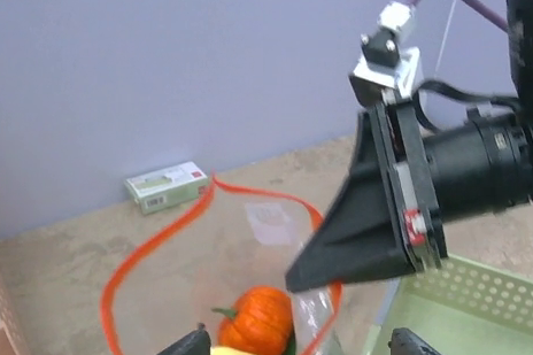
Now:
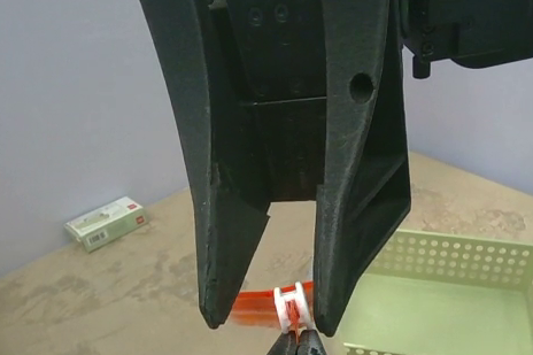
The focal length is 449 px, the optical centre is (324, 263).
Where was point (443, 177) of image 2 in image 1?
[532, 206]
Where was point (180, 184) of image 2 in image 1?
[249, 157]
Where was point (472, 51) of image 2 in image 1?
moved
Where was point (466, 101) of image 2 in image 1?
out of view
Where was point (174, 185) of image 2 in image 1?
[242, 157]
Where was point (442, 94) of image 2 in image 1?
out of view
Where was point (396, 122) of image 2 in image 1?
moved
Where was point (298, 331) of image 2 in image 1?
moved
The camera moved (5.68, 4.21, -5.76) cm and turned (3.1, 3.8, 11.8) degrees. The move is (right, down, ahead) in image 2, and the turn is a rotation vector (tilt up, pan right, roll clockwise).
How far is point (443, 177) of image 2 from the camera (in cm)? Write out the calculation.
In image 1: (532, 206)
Lens distortion: small
Corrected for the turn = (532, 206) rotated by (-3.1, -3.8, -11.8) degrees = (483, 195)
Disparity in x = 483 - 443 = 40 px
Pixels from centre = 483 - 324 = 159 px
Depth = (focal length * move right - pixels from centre * move ahead) / disparity = (449 * 5.68 - 159 * (-5.76)) / 40 = (2550.32 - (-915.84)) / 40 = 3466.16 / 40 = 86.7 cm
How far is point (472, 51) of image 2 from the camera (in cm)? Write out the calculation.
In image 1: it moved, so can't triangulate
Estimated depth ~ 22.4 cm
